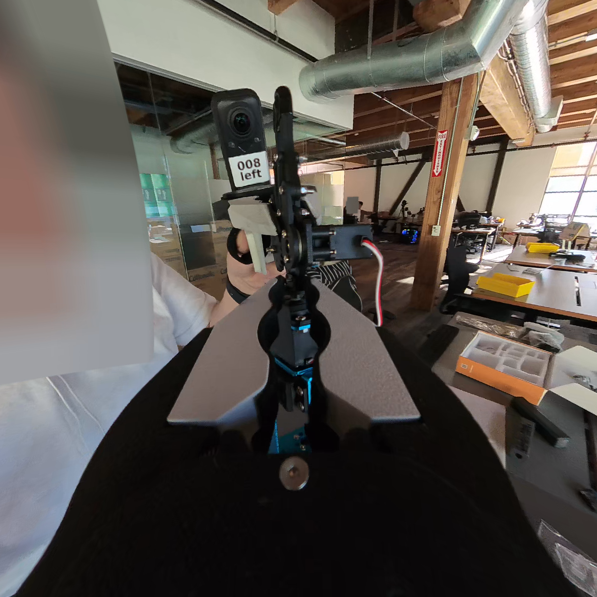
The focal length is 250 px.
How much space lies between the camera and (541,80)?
3.18 metres

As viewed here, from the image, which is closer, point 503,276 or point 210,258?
point 503,276

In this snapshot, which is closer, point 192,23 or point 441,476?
point 441,476

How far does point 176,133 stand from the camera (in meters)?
4.29

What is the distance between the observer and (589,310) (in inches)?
63.39

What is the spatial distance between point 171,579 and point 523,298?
245.0cm

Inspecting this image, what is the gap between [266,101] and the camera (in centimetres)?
258.5

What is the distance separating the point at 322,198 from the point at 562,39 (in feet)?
10.60

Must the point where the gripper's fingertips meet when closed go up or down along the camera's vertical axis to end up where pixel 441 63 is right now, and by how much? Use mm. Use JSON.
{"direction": "up", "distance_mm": 1862}

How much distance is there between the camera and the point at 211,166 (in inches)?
188.26

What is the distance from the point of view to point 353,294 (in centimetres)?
197.4

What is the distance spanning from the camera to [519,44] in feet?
7.88

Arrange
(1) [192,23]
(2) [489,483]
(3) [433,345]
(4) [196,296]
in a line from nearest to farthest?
(2) [489,483] < (4) [196,296] < (3) [433,345] < (1) [192,23]

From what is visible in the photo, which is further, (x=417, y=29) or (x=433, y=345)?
(x=417, y=29)

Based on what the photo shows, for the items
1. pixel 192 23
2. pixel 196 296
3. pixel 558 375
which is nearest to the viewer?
pixel 196 296

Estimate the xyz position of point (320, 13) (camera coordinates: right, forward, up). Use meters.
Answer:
(0.240, 2.778, 3.157)

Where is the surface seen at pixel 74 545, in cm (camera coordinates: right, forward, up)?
(-4.0, 4.4, -4.4)

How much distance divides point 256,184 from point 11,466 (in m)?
0.37

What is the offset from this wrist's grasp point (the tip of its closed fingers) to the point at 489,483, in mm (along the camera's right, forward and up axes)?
(41, -101, -52)

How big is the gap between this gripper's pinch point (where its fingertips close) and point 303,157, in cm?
368.8

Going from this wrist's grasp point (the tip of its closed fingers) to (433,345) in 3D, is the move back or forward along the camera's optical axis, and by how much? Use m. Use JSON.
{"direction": "forward", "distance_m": 1.201}

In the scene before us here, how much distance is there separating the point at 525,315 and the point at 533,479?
1.56 m

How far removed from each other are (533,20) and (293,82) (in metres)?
2.10

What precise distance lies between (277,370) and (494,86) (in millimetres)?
4825

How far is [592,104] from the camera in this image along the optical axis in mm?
4824

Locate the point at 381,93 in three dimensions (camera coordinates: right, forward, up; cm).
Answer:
(138.4, 419.9, 343.8)

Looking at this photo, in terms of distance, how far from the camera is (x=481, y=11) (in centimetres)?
175.4
